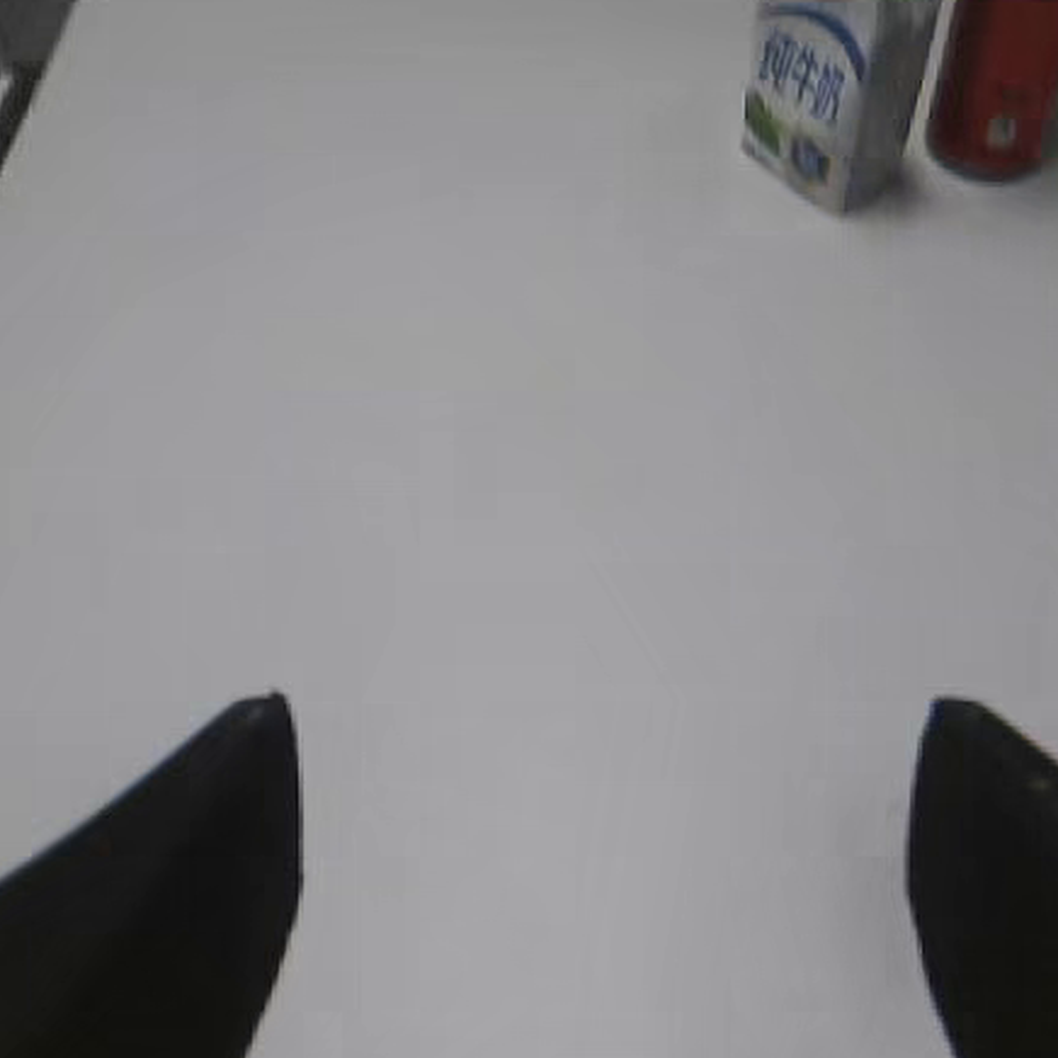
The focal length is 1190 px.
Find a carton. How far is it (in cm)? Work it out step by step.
Pixel: (835, 59)
Opposite edges: (754, 54), (922, 75)
Apparent size = sqrt((922 - 754)**2 + (75 - 54)**2) = 169 px
Actual size ~ 6.9 cm
Depth = focal length * actual size / apparent size = 1190 * 6.9 / 169 = 48.6 cm
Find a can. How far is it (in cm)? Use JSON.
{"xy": [1017, 47], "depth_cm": 47.2}
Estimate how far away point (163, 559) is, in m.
0.402
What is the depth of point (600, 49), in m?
0.571
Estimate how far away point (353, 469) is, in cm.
42.5
